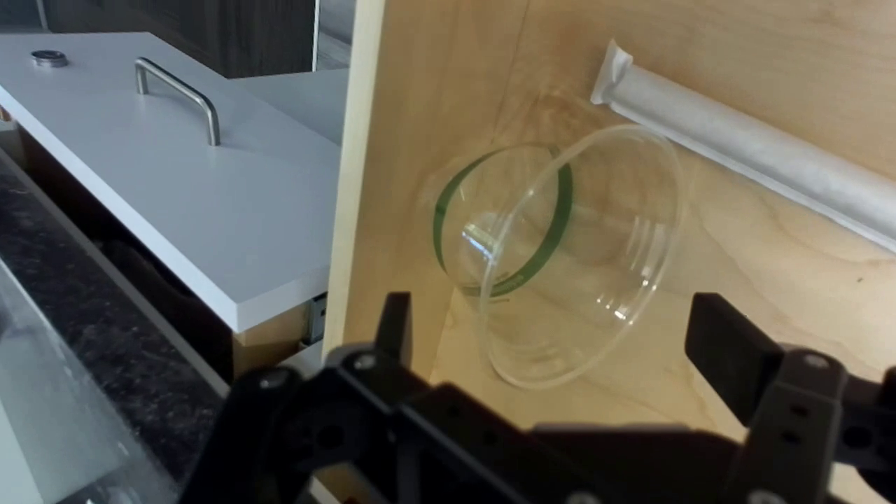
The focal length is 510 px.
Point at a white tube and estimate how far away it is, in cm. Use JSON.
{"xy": [742, 143], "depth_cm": 17.7}
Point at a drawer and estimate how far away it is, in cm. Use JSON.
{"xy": [407, 85], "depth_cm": 17.2}
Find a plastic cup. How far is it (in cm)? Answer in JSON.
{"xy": [571, 260], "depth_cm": 24.0}
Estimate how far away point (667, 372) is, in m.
0.230
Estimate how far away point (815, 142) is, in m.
0.169
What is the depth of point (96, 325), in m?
0.275
